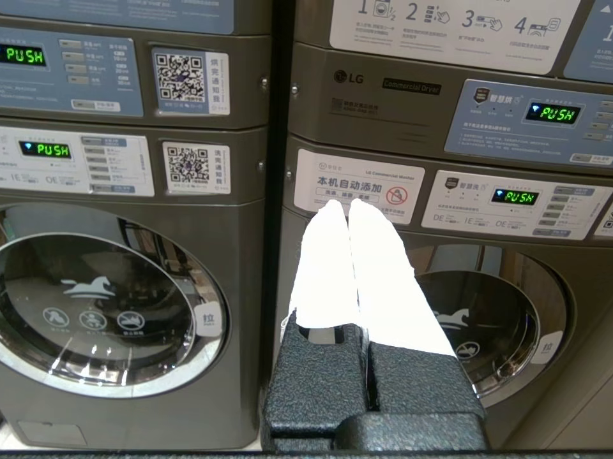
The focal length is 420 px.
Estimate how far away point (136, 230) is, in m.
0.72
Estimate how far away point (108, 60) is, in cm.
53.9
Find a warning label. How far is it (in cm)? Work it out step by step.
Pixel: (359, 185)
Edge pixels: (294, 178), (418, 198)
Apparent span = √((418 − 294)² + (198 − 178)²) = 126 px
True span ≈ 19.5 cm
Distance from the camera = focal length × true span / apparent span = 420 × 19.5 / 126 = 65.0 cm
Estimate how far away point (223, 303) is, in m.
0.84
